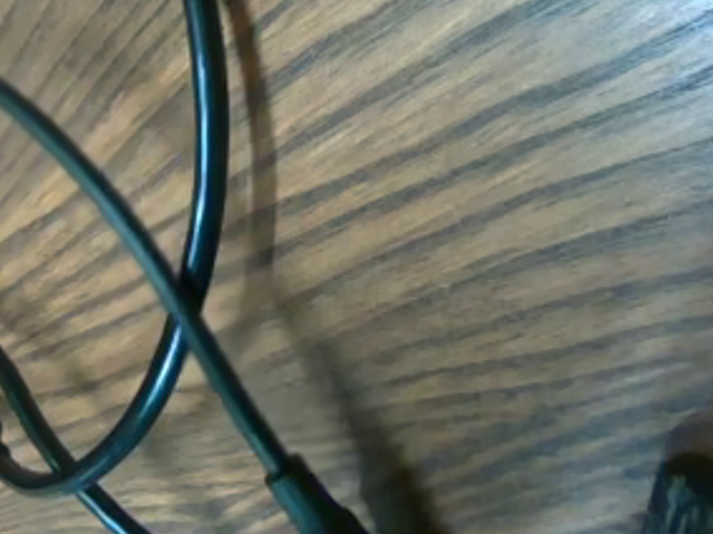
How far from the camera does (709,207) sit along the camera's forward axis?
0.299ft

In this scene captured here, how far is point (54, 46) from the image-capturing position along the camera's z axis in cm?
14.6

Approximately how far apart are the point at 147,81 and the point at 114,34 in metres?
0.011

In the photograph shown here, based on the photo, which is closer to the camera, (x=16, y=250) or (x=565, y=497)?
(x=565, y=497)

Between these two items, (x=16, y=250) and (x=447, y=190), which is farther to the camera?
(x=16, y=250)

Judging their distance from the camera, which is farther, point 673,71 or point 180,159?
point 180,159

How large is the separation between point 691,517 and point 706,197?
33 mm

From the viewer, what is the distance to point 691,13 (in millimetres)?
86

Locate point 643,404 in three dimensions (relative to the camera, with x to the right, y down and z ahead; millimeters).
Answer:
(33, 16, 103)

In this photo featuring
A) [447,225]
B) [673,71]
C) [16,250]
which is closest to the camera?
[673,71]

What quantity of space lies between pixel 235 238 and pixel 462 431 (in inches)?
1.83

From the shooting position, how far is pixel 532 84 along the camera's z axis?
97mm

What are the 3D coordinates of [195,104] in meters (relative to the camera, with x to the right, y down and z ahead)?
(-0.026, -0.026, 0.130)

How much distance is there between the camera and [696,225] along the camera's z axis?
92mm

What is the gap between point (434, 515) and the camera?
12.7cm

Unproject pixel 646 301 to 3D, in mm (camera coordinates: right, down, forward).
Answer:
(33, 4, 98)

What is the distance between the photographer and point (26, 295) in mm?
179

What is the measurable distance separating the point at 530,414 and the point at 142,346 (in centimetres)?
7.9

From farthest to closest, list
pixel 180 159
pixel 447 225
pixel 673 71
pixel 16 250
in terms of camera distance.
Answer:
pixel 16 250
pixel 180 159
pixel 447 225
pixel 673 71

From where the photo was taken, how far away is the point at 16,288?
180mm

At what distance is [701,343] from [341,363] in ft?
0.171

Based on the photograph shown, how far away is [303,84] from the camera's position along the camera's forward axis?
11.6 centimetres

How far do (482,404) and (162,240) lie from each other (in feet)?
0.208
